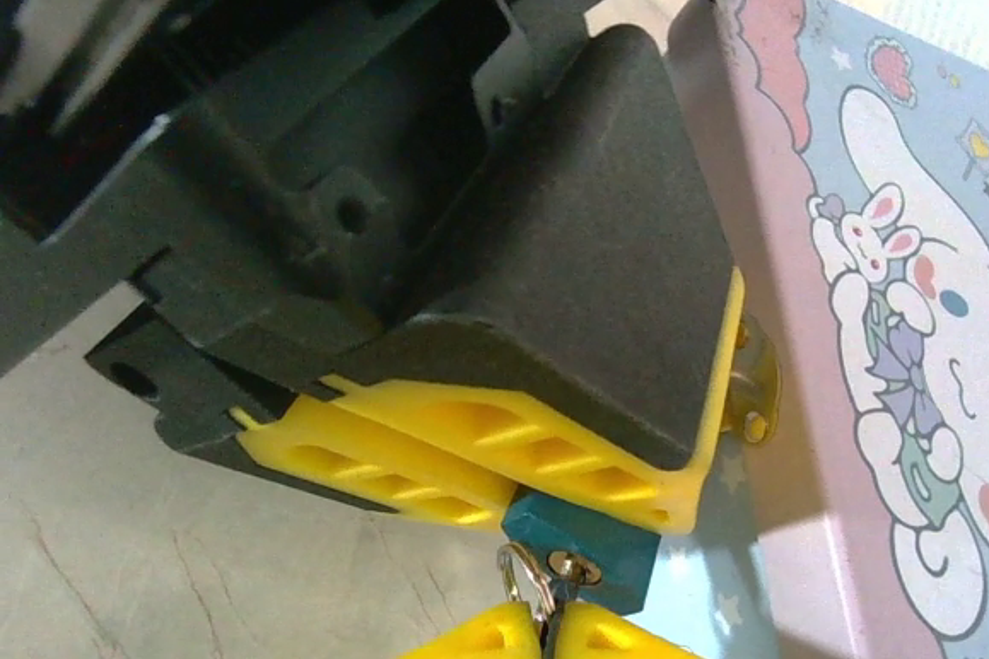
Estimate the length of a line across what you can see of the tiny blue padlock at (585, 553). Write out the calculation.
Physical size ~ 2.3 cm
Opposite edges: (502, 522), (649, 578)
Size in pixels = sqrt((649 - 502)**2 + (578 - 522)**2) = 157 px
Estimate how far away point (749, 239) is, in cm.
10.8
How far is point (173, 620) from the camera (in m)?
0.116
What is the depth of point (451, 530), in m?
0.144
